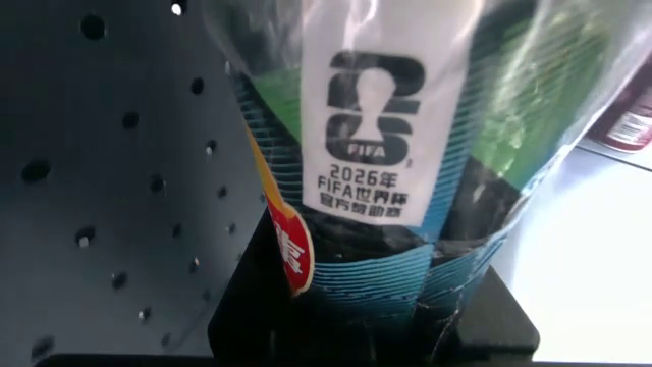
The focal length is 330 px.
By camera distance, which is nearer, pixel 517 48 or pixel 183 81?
pixel 517 48

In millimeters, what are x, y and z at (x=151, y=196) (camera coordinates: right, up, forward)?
(-55, -4, 104)

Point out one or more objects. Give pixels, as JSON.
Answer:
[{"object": "can", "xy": [629, 120]}]

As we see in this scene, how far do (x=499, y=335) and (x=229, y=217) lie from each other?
0.114 m

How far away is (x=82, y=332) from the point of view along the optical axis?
0.098m

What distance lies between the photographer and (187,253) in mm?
131

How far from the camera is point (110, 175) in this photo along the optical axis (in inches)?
3.49

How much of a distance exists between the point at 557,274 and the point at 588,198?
0.142 meters

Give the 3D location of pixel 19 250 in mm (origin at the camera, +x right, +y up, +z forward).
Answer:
(-70, -15, 75)

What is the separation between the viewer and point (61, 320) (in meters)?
0.091

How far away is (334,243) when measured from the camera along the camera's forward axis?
54 millimetres

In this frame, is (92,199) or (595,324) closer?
(92,199)

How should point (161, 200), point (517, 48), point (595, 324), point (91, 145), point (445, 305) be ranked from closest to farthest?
point (517, 48) < point (445, 305) < point (91, 145) < point (161, 200) < point (595, 324)

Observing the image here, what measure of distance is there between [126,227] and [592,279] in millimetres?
342

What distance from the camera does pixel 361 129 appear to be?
0.144 feet

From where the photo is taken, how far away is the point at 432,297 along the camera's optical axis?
0.059 metres

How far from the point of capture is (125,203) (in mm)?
96

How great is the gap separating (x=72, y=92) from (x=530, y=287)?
30.8 cm
